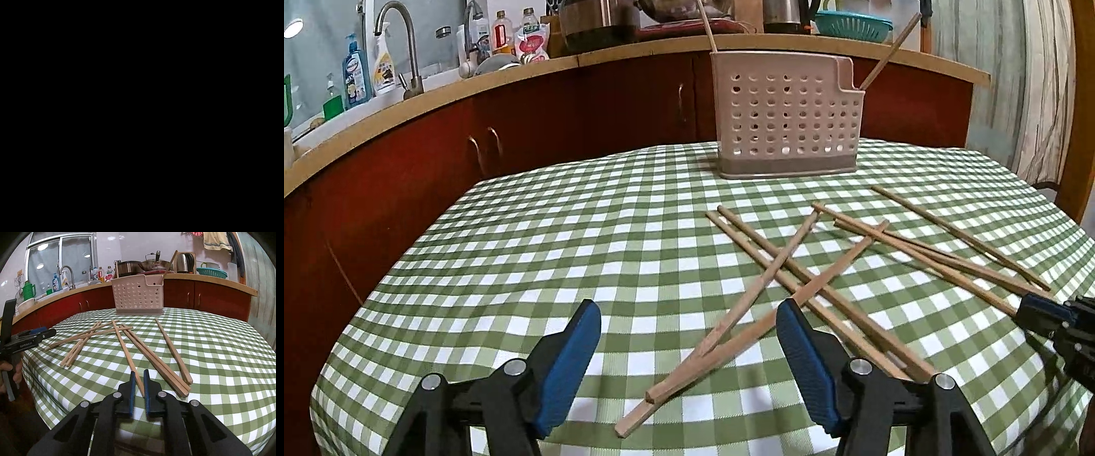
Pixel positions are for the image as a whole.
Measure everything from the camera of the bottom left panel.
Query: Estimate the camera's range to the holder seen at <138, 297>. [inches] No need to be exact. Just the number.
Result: 13
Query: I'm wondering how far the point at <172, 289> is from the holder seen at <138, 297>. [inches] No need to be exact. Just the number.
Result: 16
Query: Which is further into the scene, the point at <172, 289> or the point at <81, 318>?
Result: point at <172, 289>
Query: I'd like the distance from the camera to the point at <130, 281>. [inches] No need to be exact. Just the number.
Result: 12
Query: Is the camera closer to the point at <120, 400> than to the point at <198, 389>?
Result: yes
